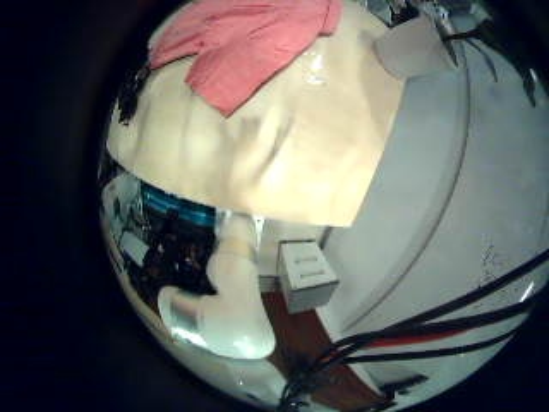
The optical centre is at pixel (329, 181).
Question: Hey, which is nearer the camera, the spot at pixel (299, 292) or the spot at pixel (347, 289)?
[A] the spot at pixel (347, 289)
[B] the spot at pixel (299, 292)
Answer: B

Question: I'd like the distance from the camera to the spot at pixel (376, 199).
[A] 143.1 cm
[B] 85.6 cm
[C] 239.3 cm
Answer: B

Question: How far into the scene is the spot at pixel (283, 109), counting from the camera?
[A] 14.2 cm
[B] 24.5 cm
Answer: B

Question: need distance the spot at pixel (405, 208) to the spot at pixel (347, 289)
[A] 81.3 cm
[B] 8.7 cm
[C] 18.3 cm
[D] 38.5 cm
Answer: A

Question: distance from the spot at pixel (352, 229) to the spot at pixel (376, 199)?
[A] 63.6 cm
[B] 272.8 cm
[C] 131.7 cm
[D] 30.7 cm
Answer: D

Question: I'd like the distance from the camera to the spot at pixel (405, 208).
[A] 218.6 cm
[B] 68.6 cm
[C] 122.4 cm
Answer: B

